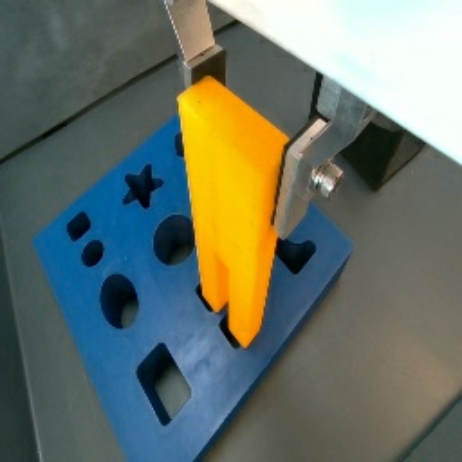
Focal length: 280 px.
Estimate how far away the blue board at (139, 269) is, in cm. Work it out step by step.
Real size ≈ 23.5 cm
Opposite edges: (66, 213), (266, 367)
Size in the image = √((266 - 66)² + (367 - 213)²) = 252 px
Depth = focal length · real size / size in the image = 280 · 23.5 / 252 = 26.1 cm
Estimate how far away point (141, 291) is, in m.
0.257
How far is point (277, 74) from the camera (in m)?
0.434
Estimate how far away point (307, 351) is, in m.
0.273
